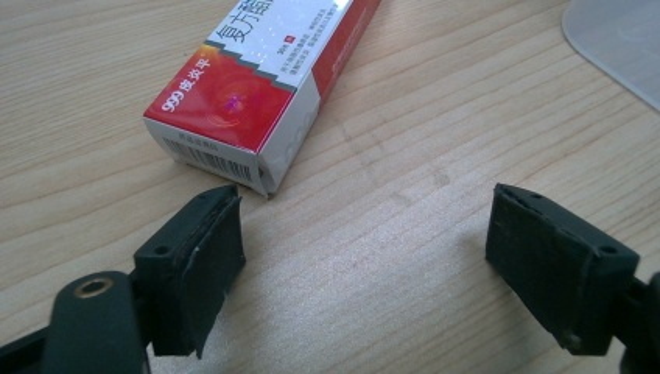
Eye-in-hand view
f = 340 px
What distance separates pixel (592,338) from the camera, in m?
Approx. 0.065 m
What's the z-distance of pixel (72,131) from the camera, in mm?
Approx. 126 mm
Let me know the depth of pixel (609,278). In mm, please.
Approx. 60 mm
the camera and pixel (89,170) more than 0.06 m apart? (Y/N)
Y
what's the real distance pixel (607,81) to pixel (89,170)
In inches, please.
Approx. 8.0 in
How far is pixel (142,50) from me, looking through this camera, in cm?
Approx. 14.8 cm
